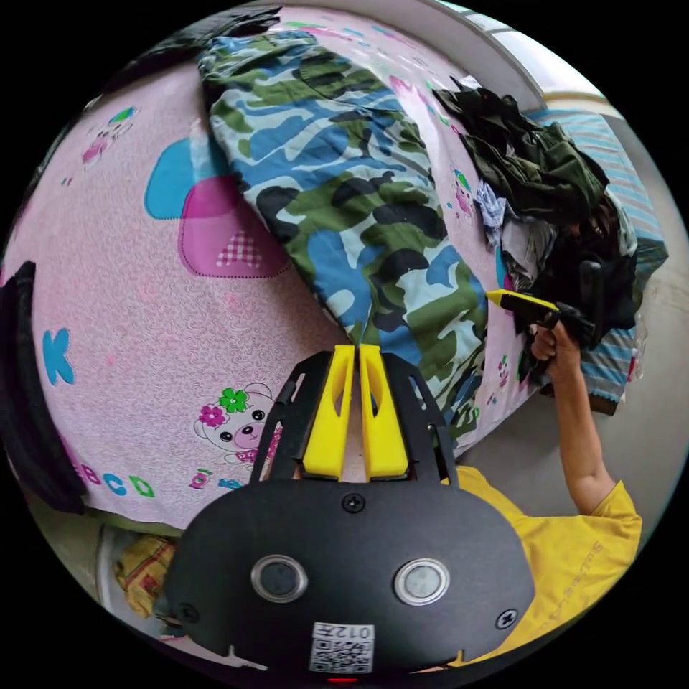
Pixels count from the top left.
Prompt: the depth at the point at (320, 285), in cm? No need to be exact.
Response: It's about 18 centimeters away.

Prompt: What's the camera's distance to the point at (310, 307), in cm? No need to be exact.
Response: Maybe 23 centimeters.

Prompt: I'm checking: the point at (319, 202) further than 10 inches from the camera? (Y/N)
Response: N

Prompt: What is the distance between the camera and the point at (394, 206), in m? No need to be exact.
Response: Close to 0.21 meters.

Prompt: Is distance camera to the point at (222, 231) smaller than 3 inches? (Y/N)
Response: N

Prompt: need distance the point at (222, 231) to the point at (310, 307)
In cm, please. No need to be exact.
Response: Roughly 13 centimeters.

